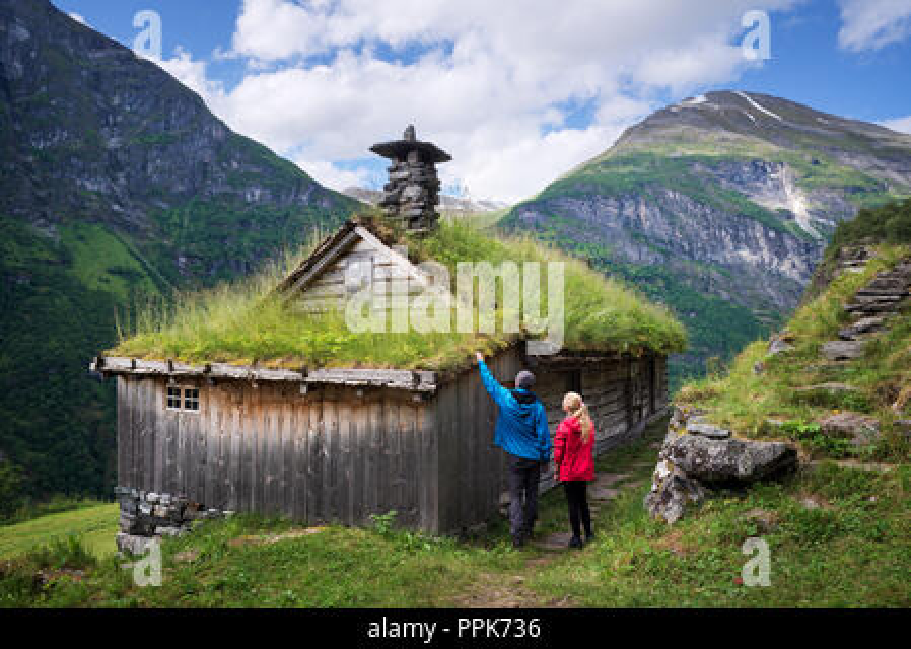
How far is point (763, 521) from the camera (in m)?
5.30
